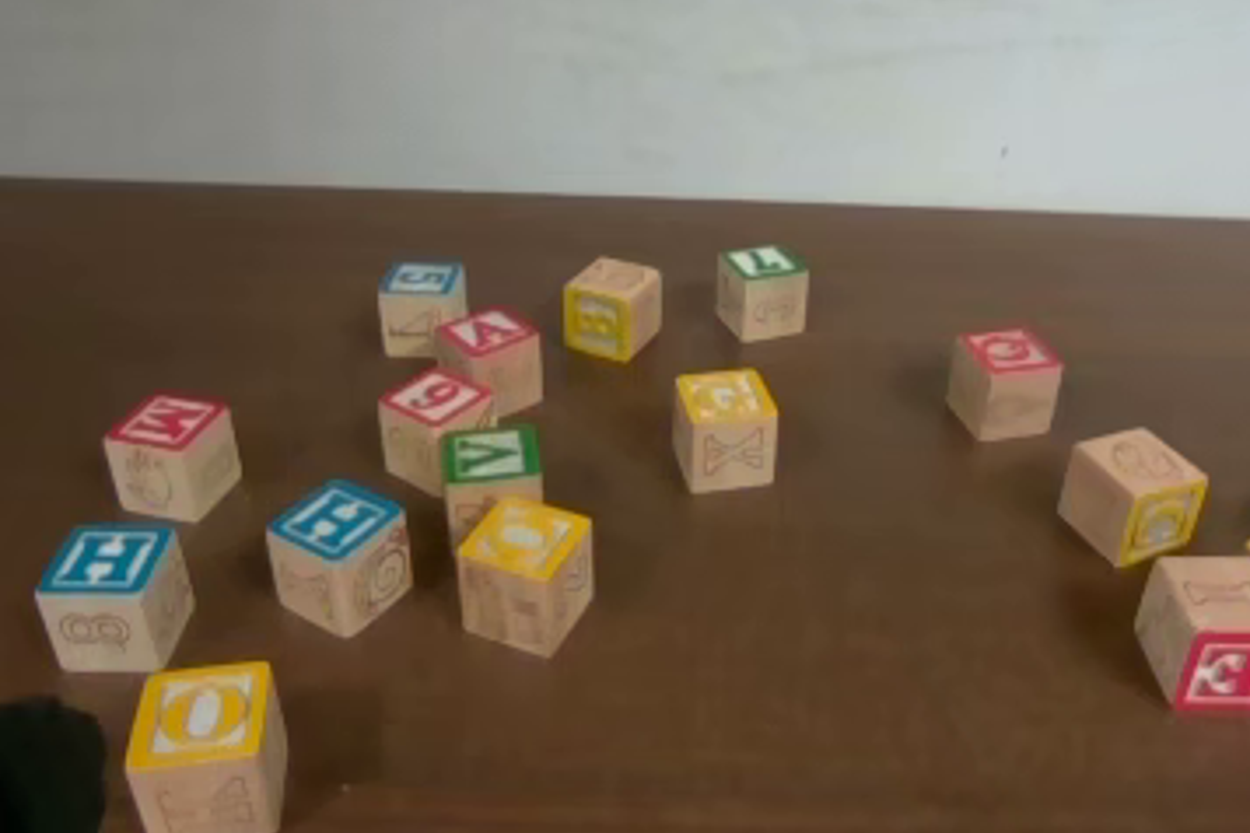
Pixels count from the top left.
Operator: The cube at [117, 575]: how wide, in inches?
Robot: 1.7 in.
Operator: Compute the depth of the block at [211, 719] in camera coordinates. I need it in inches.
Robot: 10.7 in.
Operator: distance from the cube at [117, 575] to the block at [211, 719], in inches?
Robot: 2.6 in.
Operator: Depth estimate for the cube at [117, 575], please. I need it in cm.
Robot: 31.4 cm.
